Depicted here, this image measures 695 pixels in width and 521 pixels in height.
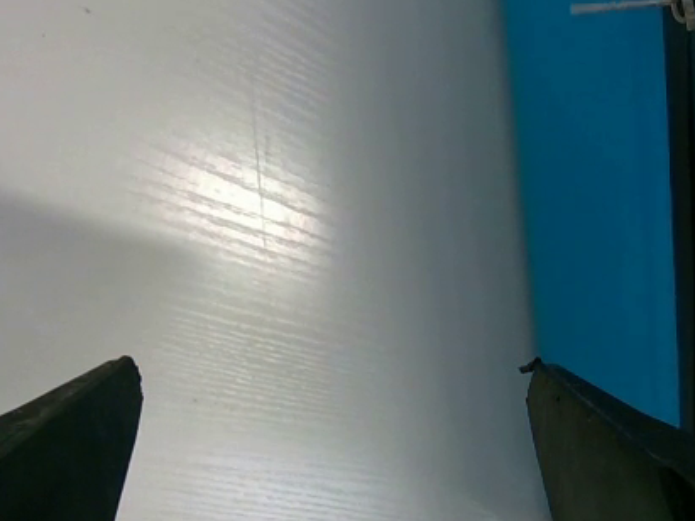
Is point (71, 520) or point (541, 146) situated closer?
point (71, 520)

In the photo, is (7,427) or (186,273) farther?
(186,273)

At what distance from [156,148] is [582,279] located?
0.577ft

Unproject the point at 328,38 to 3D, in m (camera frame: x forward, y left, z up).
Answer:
(0.261, 0.007, 0.086)

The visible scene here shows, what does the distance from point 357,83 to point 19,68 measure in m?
0.121

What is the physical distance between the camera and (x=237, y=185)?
252mm

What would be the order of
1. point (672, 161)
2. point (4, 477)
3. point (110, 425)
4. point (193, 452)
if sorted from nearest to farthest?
point (4, 477) → point (110, 425) → point (672, 161) → point (193, 452)

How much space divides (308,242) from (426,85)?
84 mm

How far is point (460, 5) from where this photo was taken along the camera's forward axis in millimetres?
285

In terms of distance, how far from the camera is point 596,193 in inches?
9.89

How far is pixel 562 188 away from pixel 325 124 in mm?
100

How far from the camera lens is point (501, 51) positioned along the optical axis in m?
0.298

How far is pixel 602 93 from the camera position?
0.766ft

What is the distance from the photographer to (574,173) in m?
0.262

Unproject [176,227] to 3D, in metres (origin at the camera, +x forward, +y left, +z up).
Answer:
(0.244, 0.062, 0.012)

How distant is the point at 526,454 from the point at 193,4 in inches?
10.37

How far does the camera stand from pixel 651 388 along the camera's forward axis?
0.800ft

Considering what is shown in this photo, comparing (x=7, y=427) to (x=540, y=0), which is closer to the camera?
(x=7, y=427)

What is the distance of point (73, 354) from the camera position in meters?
0.234

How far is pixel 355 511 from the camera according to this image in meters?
0.297

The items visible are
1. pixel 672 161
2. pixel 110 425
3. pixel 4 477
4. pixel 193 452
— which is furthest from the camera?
pixel 193 452

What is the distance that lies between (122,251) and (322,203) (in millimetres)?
79

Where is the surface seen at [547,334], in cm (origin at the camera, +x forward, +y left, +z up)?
(31.2, -9.5, -3.5)
